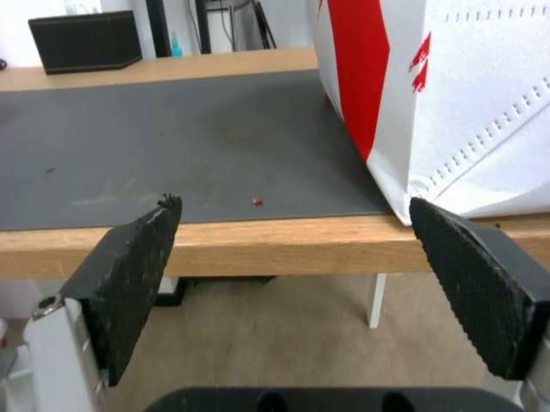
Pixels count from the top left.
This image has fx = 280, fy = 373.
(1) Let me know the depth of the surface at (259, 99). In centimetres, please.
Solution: 44.5
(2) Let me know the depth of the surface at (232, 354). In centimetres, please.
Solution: 100.7
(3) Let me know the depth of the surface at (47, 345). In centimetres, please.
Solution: 6.3
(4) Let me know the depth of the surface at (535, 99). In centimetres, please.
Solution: 17.2
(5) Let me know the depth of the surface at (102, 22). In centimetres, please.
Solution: 65.7
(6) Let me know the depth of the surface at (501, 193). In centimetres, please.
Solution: 19.8
